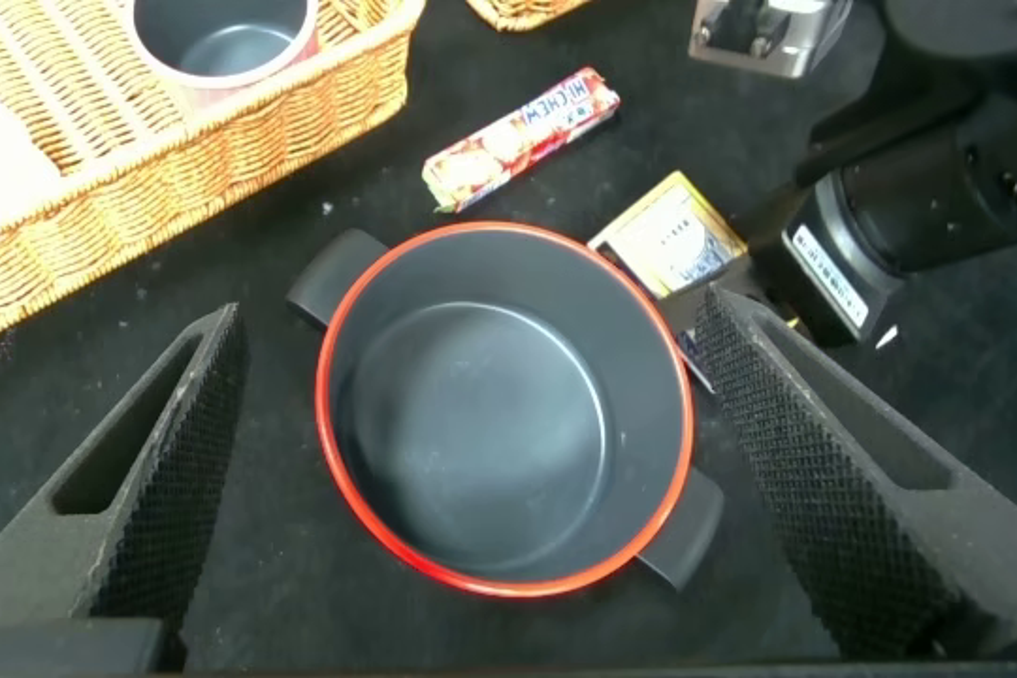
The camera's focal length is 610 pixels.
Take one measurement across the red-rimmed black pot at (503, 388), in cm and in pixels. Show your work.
Real size ≈ 14.6 cm
Edge pixels: (491, 223), (521, 596)
Size in pixels = √((521 − 491)² + (596 − 223)²) = 374 px
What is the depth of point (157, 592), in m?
0.080
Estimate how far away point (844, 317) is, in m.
0.205
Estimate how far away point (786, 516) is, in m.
0.093
